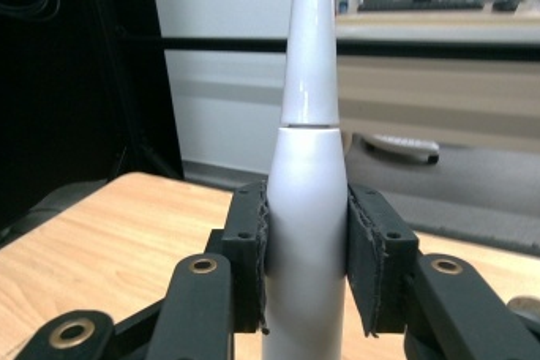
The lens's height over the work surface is 10 inches.
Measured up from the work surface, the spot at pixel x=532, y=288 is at 0 inches.
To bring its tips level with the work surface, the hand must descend 8 inches.
